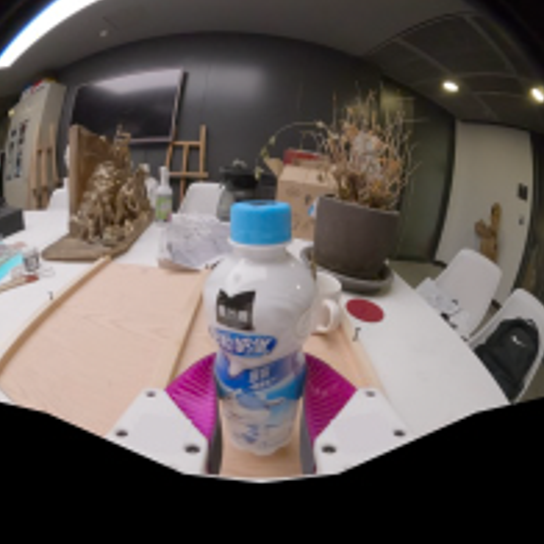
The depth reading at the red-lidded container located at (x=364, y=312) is 49 cm.
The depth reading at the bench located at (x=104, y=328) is 31 cm.
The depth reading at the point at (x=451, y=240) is 322 cm.
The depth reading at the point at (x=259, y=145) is 234 cm.
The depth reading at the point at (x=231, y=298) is 10 cm.
